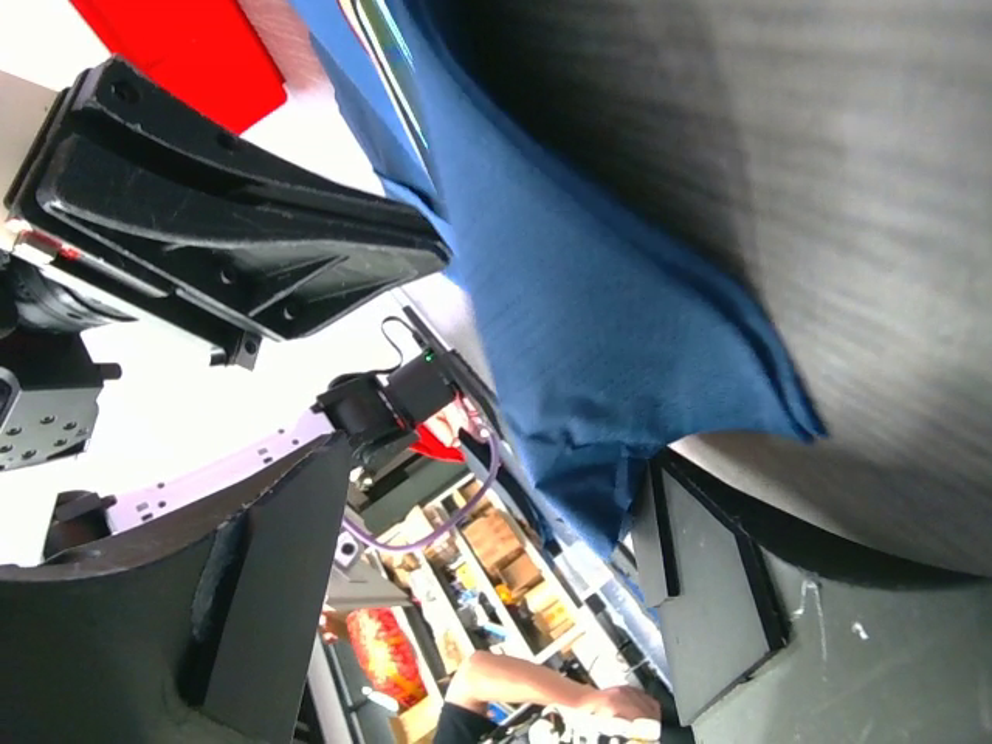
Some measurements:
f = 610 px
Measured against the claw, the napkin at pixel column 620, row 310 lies right.
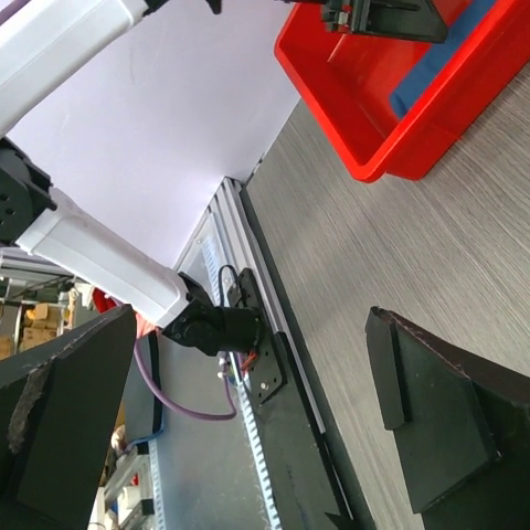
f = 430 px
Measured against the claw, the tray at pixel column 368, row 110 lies right.
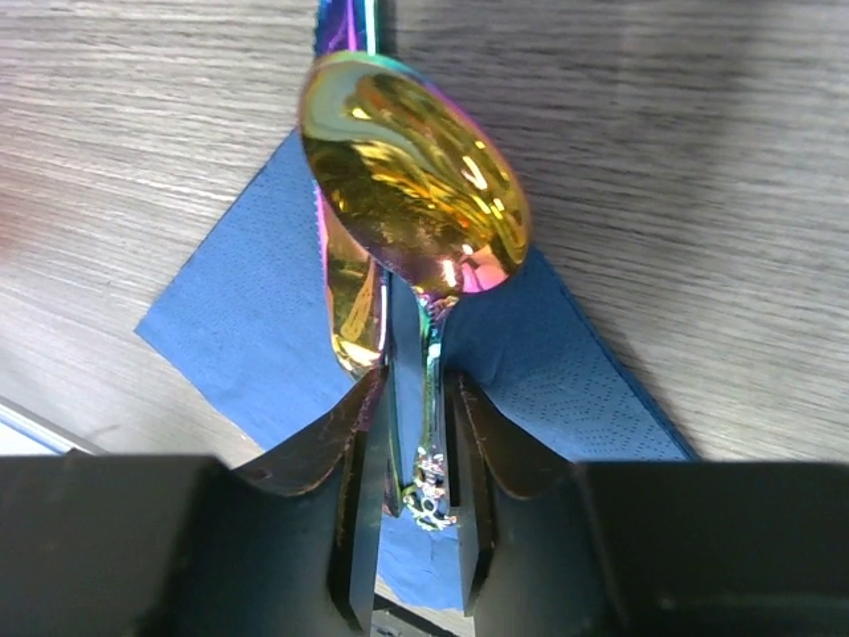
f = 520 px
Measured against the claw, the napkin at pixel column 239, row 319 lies left.
